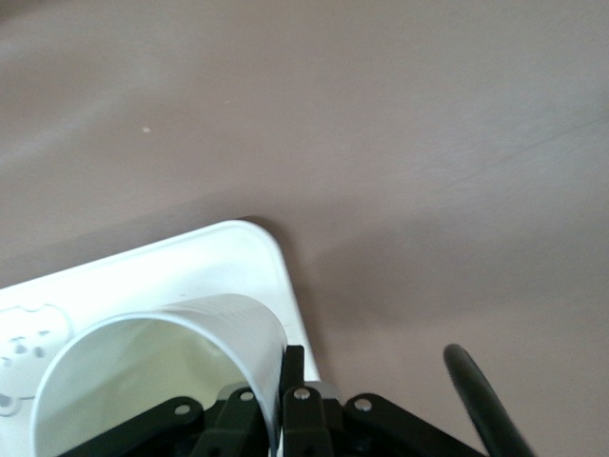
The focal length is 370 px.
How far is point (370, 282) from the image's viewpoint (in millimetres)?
258

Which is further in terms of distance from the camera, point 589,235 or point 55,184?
point 55,184

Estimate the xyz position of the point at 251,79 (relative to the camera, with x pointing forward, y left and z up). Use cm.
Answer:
(25.5, 3.8, 10.5)

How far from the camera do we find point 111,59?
0.268 metres

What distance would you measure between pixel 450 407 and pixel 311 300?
124 mm

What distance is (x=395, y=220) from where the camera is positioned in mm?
252

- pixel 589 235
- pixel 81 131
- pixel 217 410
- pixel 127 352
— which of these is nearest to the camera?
pixel 217 410

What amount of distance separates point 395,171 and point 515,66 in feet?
0.326

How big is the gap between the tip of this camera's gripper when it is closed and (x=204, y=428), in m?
0.059

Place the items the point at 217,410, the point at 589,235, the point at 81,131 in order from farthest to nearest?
1. the point at 81,131
2. the point at 589,235
3. the point at 217,410

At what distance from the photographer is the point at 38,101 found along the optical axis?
279 millimetres

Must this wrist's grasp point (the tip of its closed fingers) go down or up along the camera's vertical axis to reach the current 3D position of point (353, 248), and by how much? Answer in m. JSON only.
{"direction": "up", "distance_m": 0.047}

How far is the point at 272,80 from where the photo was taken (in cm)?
25.4

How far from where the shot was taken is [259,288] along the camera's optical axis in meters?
0.264

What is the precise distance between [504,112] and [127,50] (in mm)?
266

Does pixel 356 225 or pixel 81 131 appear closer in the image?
pixel 356 225

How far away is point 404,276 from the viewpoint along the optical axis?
0.834ft

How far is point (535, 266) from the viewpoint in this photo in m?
0.242

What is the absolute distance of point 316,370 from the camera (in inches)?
10.45

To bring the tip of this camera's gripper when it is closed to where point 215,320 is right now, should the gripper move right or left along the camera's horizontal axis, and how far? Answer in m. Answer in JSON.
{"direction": "left", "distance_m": 0.022}

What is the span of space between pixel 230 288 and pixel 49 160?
0.173 meters

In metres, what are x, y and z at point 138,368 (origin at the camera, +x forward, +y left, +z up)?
(0.153, 0.070, -0.058)

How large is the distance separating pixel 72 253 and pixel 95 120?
0.344 feet

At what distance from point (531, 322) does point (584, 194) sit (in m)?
0.090

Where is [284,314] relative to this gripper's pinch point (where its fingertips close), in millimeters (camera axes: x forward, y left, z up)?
(100, 6, -1)

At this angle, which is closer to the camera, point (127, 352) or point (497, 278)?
point (127, 352)

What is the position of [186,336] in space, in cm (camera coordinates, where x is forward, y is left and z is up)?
(17.9, 5.8, -5.2)
